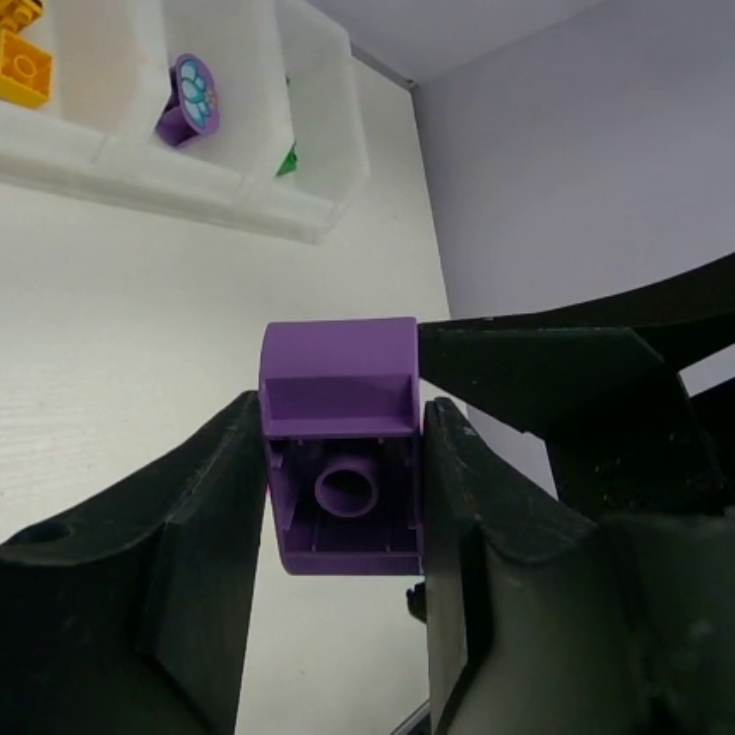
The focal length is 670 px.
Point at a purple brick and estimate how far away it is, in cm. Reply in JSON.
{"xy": [338, 379], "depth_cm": 13.3}
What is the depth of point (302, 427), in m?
0.133
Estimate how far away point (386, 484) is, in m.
0.144
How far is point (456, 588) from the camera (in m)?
0.075
